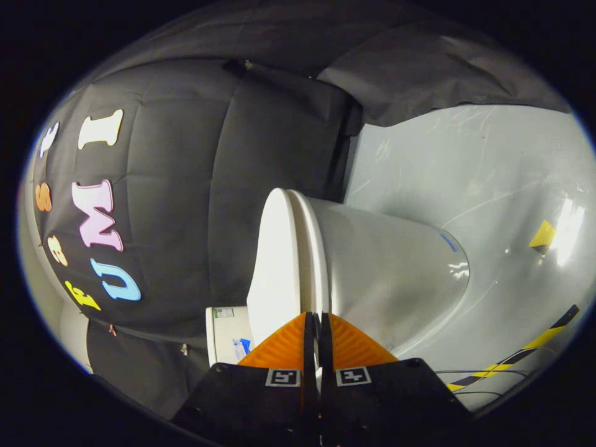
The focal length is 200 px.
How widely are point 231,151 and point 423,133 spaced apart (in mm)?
722

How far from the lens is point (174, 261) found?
0.80m

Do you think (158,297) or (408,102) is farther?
(158,297)

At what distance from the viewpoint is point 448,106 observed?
391 mm

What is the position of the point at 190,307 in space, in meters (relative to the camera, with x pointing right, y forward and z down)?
(-0.643, 0.939, 0.550)

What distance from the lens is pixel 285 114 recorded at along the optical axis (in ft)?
2.40

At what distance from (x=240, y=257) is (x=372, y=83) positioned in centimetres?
109.4

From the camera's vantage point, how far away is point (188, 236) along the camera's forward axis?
78.7cm

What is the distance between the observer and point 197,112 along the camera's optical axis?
576 mm

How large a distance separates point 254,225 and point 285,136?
0.47 meters

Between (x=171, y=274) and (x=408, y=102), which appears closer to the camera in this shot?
(x=408, y=102)

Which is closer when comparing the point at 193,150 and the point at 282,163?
the point at 193,150

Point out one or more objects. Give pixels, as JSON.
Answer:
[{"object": "white tank", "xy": [228, 335]}, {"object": "white bowl", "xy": [386, 267]}, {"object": "small yellow marker", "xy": [542, 235]}, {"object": "toilet lid", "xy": [277, 261]}, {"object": "seat", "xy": [312, 248]}, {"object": "yellow-and-black striped tape", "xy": [523, 351]}]

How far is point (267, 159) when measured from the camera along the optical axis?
2.610 ft

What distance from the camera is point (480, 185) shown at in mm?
333

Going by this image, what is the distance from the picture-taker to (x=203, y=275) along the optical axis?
899 mm

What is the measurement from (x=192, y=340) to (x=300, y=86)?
186.9cm

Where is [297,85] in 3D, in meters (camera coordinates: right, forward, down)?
(-0.025, 0.676, -0.702)
